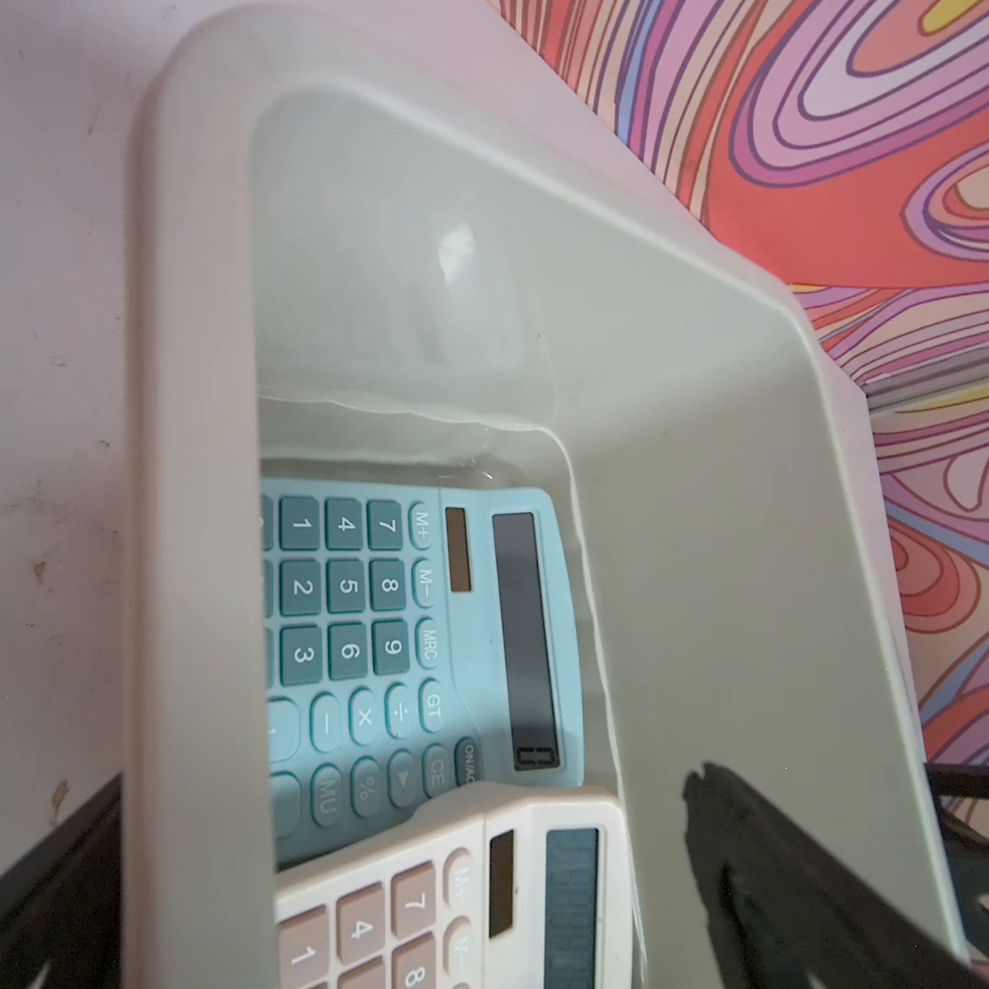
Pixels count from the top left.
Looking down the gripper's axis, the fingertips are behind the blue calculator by 9 centimetres.
